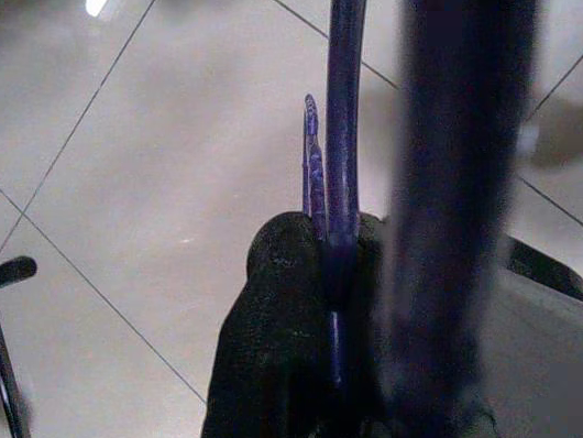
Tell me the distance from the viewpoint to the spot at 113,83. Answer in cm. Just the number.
75.4
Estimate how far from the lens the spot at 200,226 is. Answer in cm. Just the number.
71.1
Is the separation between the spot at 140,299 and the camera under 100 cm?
yes
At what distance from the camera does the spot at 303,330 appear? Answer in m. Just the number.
0.062
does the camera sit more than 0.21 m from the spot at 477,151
no
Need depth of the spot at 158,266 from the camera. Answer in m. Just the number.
0.739
